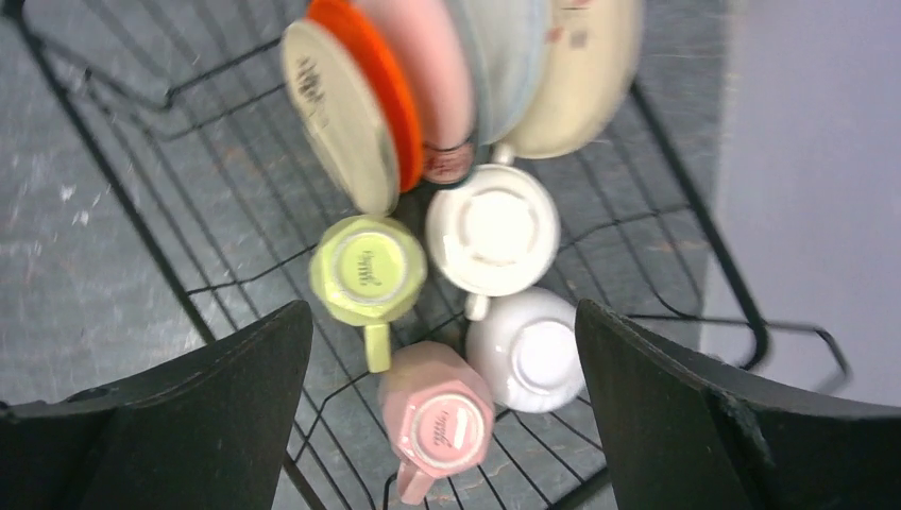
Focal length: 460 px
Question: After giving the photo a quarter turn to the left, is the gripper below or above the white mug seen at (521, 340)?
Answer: below

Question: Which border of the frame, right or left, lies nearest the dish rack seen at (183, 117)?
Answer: left

